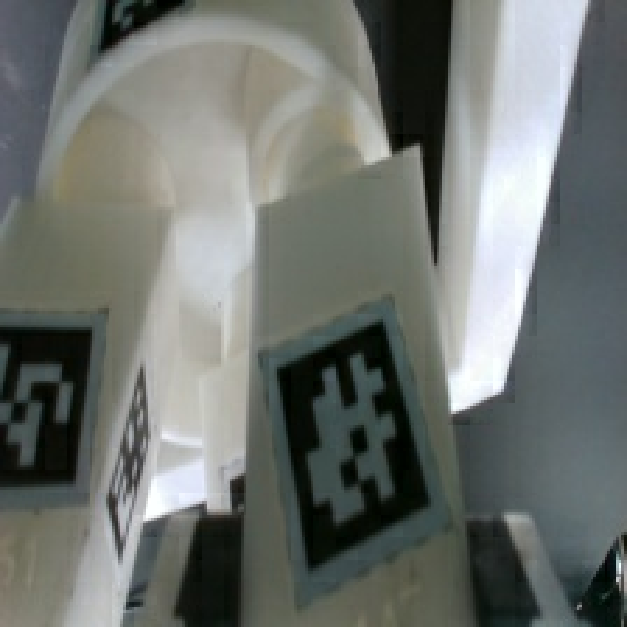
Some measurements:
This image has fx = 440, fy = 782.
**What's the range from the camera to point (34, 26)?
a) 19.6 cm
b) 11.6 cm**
b

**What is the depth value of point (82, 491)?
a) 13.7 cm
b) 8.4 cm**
b

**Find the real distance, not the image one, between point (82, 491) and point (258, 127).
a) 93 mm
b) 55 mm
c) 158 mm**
b

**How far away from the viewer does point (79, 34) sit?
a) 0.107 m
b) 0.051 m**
a

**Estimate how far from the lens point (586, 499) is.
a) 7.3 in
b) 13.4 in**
b

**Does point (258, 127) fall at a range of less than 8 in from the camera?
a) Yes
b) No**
a

